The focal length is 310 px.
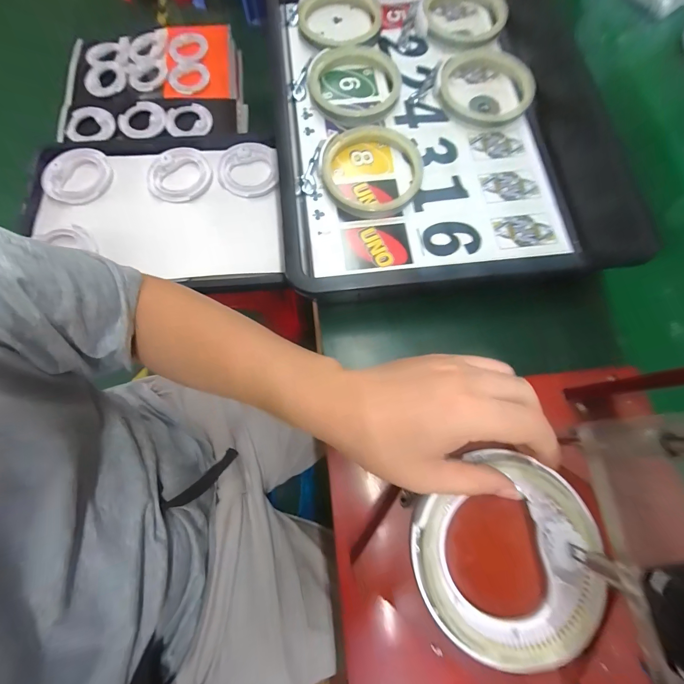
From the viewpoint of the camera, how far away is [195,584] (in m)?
0.357

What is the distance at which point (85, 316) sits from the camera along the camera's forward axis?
0.232m

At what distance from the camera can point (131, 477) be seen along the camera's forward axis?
31.8 cm

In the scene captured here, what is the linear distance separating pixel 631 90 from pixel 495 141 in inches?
17.92

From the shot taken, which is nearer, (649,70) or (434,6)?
(434,6)

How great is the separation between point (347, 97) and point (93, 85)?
1125 millimetres

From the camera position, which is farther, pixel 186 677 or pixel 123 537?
pixel 186 677

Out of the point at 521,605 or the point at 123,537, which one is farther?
the point at 123,537

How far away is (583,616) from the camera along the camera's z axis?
0.212 m

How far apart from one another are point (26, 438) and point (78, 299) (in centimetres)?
10.2

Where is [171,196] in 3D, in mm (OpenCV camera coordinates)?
(-352, -301, 650)

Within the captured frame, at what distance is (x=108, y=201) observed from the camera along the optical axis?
0.656 meters

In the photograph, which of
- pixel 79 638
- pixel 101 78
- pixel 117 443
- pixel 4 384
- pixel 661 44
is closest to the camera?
pixel 4 384

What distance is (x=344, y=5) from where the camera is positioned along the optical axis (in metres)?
0.482

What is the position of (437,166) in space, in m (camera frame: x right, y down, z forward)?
(0.125, -0.230, 0.410)

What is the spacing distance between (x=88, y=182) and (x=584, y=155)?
35.24 inches

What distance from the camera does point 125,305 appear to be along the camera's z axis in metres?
0.261

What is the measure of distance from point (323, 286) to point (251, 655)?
49.3 cm

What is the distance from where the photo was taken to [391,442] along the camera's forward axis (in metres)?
0.190

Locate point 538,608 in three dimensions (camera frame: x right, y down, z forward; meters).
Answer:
(0.137, 0.185, 0.218)

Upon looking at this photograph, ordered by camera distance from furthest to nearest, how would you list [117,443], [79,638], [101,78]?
[101,78] > [117,443] > [79,638]

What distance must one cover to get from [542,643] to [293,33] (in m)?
0.762

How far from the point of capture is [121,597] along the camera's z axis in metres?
0.270
